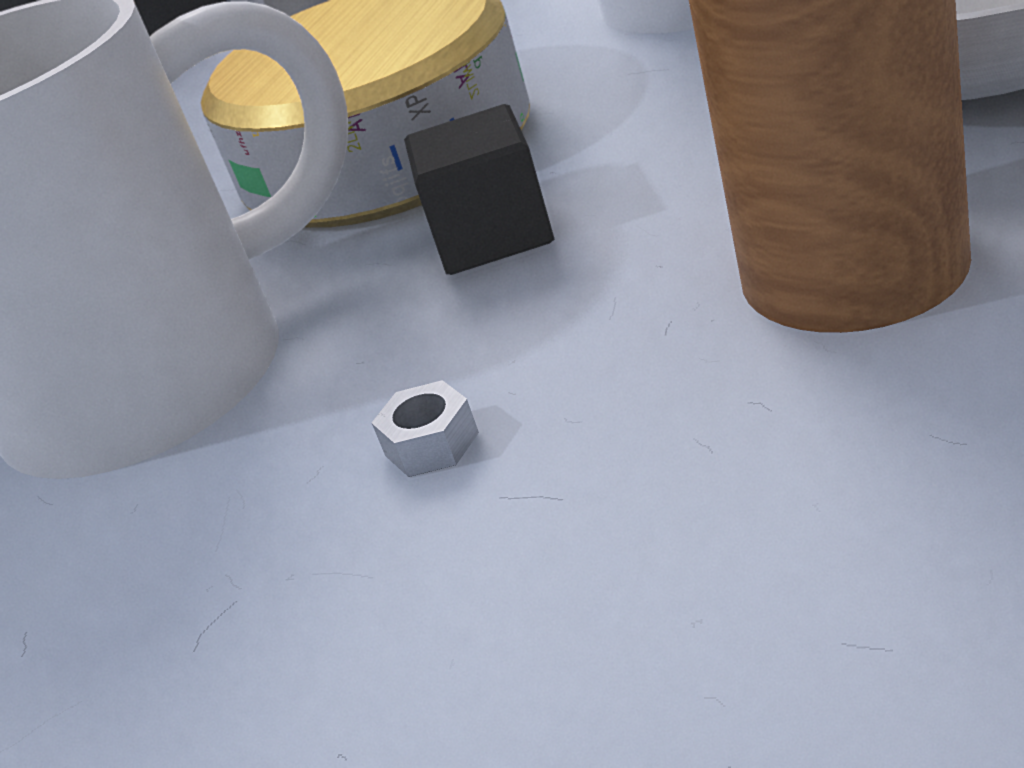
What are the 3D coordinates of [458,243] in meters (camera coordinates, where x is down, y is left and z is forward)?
(-0.032, 0.012, 0.282)

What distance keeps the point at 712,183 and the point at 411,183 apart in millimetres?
75

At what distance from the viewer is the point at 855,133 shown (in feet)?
0.679

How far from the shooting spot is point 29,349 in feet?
0.790

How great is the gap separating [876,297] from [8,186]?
6.18 inches

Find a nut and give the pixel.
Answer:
(430,439)

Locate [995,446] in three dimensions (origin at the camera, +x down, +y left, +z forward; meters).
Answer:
(0.010, -0.076, 0.197)

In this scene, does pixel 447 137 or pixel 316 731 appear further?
pixel 447 137

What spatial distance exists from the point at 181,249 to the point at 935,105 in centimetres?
14.4

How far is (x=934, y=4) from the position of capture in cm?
20.1

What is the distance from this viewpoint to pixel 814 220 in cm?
21.8

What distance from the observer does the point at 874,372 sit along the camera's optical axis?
0.720ft

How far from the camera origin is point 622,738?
0.171 m

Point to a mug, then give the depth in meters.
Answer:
(135,230), 0.240 meters

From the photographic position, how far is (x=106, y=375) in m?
0.247

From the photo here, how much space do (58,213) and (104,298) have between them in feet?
0.062

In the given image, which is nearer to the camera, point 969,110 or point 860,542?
point 860,542

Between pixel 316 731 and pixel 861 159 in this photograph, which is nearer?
pixel 316 731

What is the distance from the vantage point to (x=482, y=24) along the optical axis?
0.317 metres
